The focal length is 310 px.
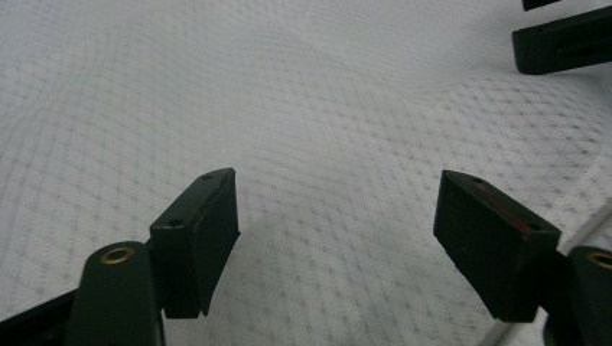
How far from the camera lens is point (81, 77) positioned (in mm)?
158

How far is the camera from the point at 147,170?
12.9 cm

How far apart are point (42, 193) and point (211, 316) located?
8.4cm

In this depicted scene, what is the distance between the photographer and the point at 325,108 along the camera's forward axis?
15.5cm

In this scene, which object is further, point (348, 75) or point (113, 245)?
point (348, 75)

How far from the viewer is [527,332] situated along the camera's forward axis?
8.5 centimetres

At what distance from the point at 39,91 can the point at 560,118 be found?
0.24 m

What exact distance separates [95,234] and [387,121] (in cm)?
13.0

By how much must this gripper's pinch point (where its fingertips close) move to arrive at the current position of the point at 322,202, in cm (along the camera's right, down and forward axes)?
(-0.3, 0.4, 1.2)

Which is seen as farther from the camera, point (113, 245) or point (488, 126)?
point (488, 126)

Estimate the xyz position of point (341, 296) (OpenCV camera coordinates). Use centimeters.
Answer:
(1.2, 4.1, 10.4)

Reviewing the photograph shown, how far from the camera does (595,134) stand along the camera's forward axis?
0.13 meters

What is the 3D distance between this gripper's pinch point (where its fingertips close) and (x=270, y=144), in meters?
0.04

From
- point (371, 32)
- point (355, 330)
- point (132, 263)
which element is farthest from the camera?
point (371, 32)

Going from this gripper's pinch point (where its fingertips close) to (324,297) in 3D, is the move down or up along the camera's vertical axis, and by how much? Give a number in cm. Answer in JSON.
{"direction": "down", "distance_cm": 3.4}

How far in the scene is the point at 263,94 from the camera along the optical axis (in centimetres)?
15.8

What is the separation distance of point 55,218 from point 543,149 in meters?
0.20

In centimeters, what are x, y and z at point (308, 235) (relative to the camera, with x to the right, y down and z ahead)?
(0.1, 2.3, 11.6)

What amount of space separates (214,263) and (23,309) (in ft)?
0.22

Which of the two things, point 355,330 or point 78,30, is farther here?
point 78,30

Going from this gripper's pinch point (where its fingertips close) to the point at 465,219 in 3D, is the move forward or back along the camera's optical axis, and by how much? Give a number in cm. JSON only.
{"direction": "back", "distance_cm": 3.1}

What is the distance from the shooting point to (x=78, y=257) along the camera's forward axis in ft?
0.35

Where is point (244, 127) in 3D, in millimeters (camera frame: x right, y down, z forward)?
(-29, -21, 145)

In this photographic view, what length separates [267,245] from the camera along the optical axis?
0.371 ft

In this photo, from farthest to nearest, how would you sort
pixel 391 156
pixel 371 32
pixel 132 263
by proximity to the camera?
pixel 371 32 → pixel 391 156 → pixel 132 263

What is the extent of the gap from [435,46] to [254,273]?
16.8cm

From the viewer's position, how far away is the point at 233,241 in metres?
0.11
